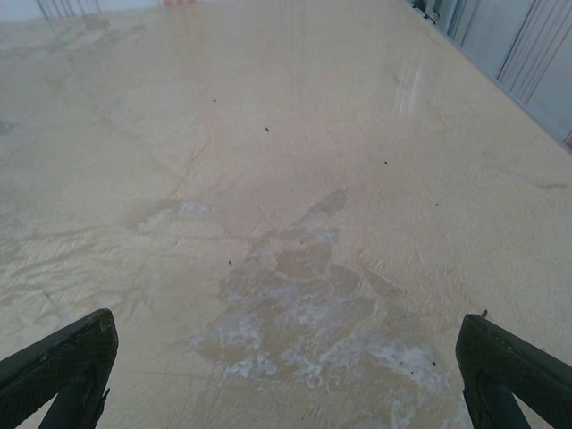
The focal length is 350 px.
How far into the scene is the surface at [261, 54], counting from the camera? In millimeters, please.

314

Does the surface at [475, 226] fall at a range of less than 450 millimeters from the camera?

yes

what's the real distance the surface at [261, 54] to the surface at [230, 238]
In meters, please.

0.20

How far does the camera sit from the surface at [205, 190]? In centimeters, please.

21

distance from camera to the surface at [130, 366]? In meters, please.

0.15

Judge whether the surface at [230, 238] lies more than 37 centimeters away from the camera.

no

